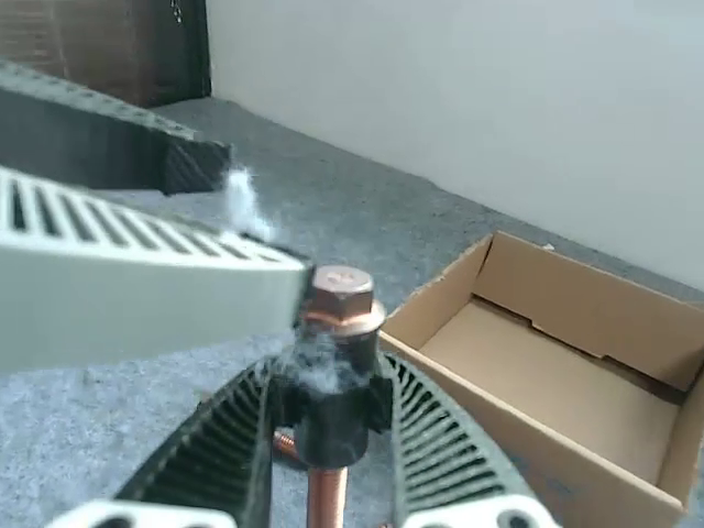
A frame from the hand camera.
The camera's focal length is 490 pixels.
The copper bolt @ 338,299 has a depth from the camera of 0.097 metres.
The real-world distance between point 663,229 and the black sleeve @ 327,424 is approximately 0.413 metres.
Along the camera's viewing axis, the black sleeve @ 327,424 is 0.108 metres out.
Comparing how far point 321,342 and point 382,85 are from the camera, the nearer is point 321,342.
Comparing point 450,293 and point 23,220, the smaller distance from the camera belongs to point 23,220.
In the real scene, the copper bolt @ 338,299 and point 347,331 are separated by 0.007 metres, point to point.
